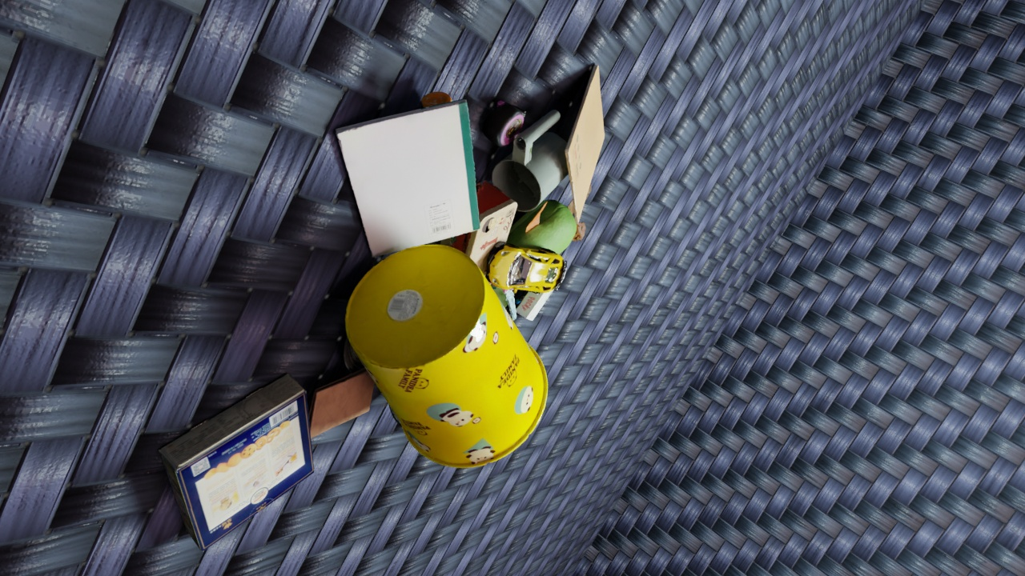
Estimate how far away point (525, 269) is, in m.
1.086
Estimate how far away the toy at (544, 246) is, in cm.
120.3
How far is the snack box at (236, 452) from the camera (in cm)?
95.1
